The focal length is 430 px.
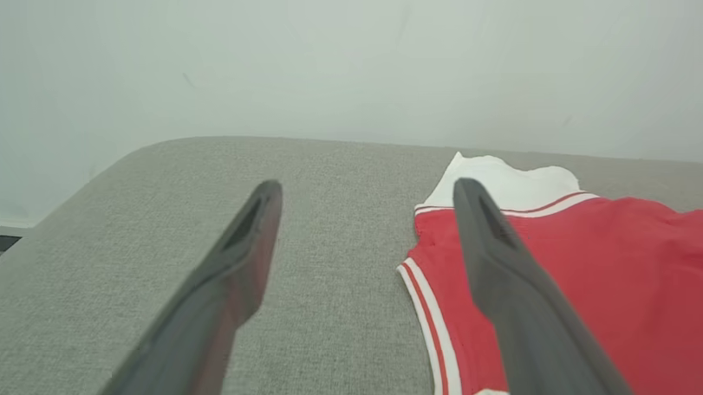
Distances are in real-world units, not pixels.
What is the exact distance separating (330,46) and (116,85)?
341 mm

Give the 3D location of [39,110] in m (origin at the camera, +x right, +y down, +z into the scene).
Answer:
(-0.506, -0.142, 0.678)

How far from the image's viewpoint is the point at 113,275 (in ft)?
0.99

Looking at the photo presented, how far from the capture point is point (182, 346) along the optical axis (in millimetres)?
68

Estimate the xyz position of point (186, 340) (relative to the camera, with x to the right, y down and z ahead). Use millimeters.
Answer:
(-26, 23, 69)

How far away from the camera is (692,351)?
0.24 m

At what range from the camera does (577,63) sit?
1.949 feet

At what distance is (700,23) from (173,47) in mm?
760

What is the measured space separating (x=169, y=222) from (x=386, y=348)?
213mm

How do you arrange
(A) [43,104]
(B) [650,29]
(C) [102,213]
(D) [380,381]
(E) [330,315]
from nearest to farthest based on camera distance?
(D) [380,381] < (E) [330,315] < (C) [102,213] < (B) [650,29] < (A) [43,104]

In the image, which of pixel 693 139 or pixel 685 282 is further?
pixel 693 139

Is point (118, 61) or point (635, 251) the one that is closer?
point (635, 251)

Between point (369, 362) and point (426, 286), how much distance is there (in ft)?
0.21

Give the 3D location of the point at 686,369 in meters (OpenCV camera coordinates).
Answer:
(0.190, 0.098, 0.229)

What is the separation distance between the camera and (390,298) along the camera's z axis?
0.899ft

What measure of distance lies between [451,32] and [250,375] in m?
0.52

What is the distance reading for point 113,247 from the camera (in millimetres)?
327

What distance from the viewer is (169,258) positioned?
0.31 meters

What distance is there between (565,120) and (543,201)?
1.124 feet

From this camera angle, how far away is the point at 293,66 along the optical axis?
621 mm

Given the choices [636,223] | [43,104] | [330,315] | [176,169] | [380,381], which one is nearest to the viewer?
[380,381]

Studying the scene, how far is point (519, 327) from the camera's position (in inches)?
2.83

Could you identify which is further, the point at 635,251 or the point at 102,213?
the point at 102,213
